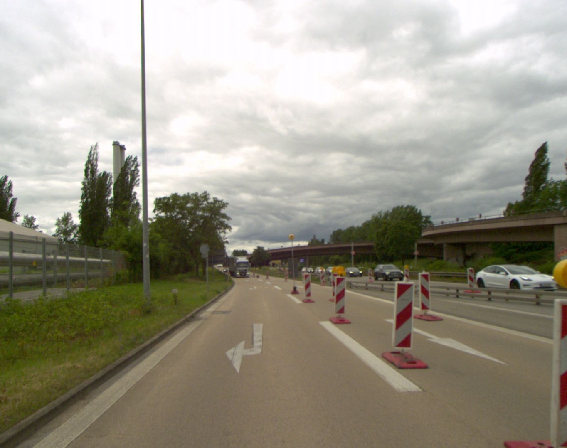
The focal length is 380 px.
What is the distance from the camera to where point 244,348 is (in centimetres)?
777

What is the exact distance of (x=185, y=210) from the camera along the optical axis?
135 feet

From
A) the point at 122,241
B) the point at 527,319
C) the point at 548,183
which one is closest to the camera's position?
the point at 527,319

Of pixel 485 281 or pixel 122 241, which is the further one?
pixel 122 241

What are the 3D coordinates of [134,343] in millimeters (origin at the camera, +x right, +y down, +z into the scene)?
(-3212, 2530, 7554)

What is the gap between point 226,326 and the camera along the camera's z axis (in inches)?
429

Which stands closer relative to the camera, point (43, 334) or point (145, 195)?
point (43, 334)

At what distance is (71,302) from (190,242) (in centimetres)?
3185

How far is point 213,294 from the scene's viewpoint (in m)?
21.2

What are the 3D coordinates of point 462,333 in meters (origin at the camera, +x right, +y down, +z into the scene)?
(4.16, 2.64, 9.07)

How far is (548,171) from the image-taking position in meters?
70.7

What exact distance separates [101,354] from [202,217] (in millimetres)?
36283

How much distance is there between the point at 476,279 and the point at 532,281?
249 cm

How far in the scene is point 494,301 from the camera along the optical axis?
16354mm

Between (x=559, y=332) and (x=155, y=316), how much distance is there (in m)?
11.3

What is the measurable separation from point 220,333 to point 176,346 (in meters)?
1.72

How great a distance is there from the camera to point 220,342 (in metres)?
8.42

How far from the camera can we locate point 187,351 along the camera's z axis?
24.6 ft

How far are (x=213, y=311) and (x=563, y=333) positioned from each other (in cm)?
1309

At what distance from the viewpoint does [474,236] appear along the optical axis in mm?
57317

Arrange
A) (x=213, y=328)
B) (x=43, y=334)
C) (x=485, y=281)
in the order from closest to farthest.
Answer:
1. (x=43, y=334)
2. (x=213, y=328)
3. (x=485, y=281)

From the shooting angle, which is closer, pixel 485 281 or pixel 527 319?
pixel 527 319

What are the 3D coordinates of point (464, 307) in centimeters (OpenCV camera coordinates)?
(672, 322, 1458)
